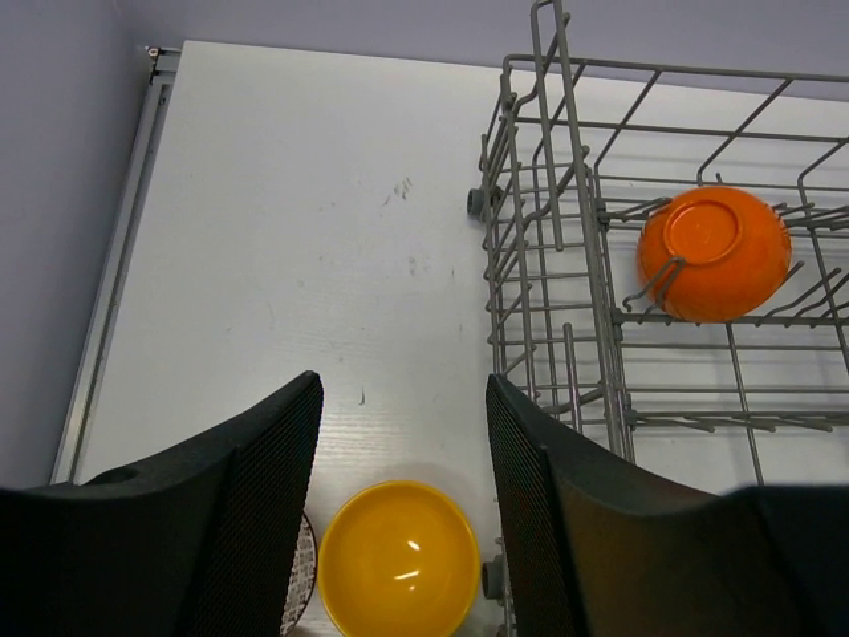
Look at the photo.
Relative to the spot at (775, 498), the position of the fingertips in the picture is higher.
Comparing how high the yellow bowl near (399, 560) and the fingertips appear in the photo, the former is lower.
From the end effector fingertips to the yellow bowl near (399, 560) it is 29.0 cm.
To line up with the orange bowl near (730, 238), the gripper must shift right.
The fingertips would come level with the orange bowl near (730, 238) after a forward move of 21.7 cm.
